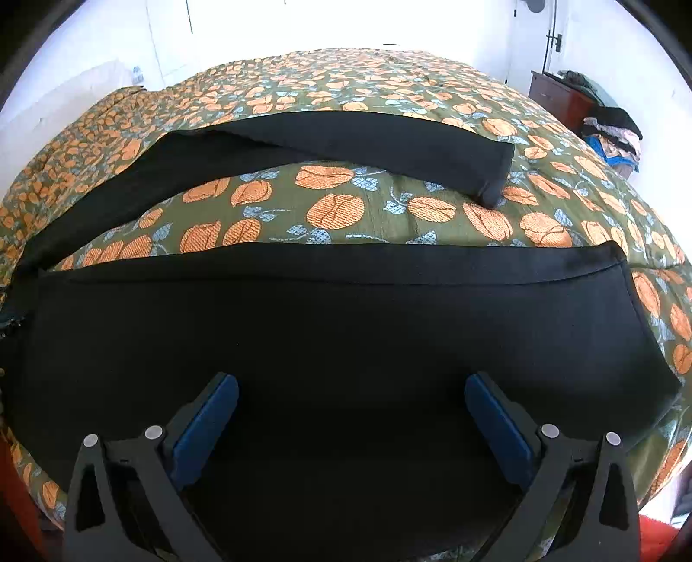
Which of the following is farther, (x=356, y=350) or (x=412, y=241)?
(x=412, y=241)

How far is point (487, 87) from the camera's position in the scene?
16.03 inches

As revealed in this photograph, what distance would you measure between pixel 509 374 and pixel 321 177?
0.575ft

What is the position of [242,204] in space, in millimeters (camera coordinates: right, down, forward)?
(-77, -66, 171)

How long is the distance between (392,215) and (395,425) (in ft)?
0.378

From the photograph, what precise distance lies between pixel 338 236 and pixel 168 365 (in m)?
0.116

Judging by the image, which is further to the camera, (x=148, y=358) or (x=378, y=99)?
(x=378, y=99)

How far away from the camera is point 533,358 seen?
0.348 feet

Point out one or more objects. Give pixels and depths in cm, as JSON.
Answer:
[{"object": "black pants", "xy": [346, 337], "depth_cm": 11.8}, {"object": "flowered bed", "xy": [346, 208], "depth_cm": 15.9}]

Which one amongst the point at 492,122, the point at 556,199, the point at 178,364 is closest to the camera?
the point at 178,364

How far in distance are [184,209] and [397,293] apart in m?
0.178

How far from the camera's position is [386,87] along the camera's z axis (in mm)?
350

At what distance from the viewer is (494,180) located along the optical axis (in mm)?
164

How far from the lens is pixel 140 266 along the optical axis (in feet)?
0.460

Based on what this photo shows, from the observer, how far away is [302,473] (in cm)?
8.9

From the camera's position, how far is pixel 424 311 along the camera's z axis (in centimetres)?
12.2

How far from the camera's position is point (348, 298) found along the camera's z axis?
0.417ft

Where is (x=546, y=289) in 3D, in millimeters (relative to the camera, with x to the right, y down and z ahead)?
(112, -4, 122)
